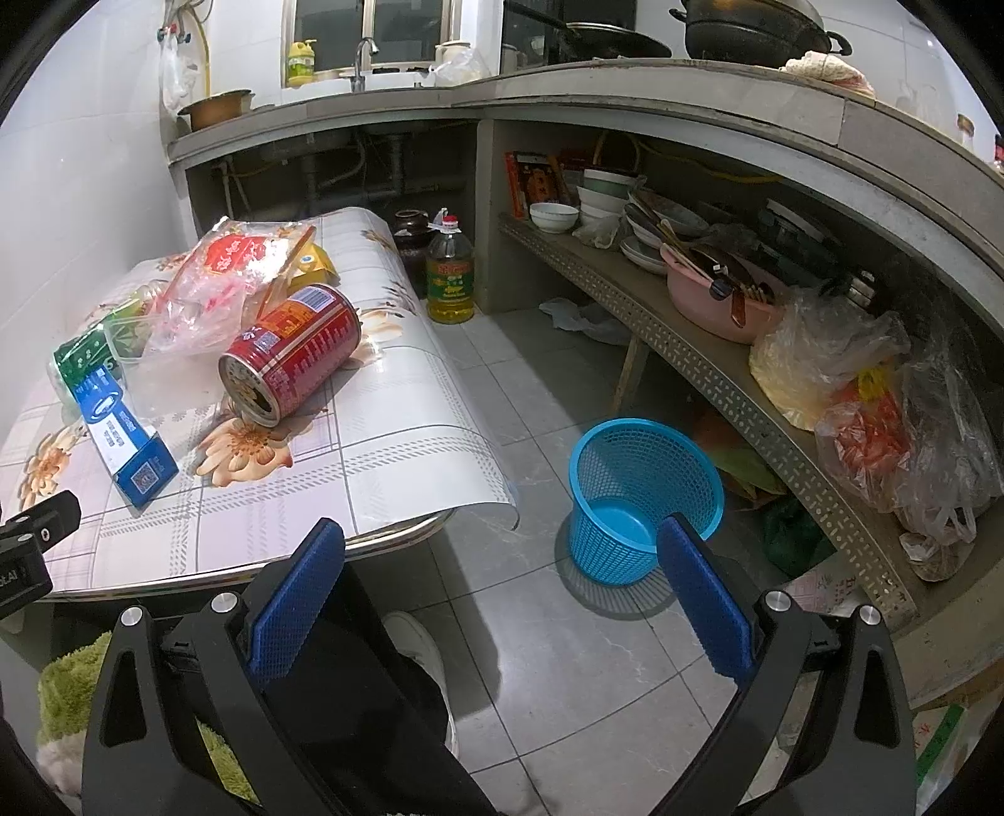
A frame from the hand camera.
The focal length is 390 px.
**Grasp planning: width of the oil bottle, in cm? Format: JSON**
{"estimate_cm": 15.3}

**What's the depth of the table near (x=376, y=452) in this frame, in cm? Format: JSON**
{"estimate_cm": 21.7}

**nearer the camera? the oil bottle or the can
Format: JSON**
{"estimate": "can"}

